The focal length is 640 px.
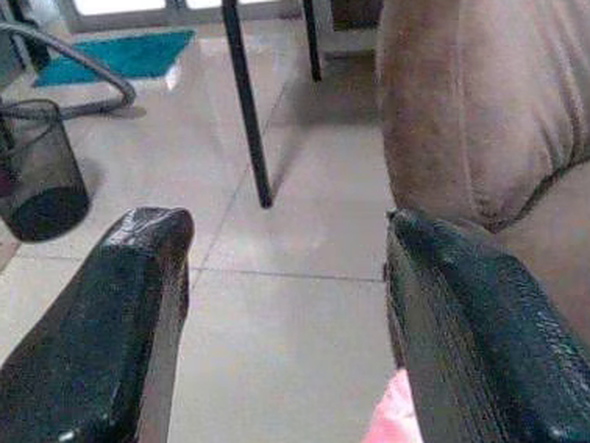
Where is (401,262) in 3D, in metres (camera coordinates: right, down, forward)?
(0.016, 0.006, 0.101)

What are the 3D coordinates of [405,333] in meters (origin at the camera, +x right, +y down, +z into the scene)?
(0.017, 0.017, 0.104)

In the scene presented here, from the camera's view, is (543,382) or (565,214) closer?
(543,382)

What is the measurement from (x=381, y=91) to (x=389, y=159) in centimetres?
7.1

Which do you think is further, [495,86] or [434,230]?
[495,86]

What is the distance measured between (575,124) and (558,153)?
39mm

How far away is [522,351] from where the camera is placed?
0.07 metres

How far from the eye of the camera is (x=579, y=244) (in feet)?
2.17

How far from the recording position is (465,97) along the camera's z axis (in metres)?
0.62

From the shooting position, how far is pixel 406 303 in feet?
0.33

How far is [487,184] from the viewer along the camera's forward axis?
0.65 m

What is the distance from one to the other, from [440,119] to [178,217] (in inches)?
22.04

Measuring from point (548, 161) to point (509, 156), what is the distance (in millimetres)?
86

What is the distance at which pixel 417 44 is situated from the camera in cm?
62.4

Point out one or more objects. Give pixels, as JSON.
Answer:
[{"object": "vacuum cleaner", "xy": [10, 148]}]

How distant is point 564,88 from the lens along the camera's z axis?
2.315 ft

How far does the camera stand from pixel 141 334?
0.216 ft

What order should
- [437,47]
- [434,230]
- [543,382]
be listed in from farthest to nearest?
[437,47] > [434,230] > [543,382]
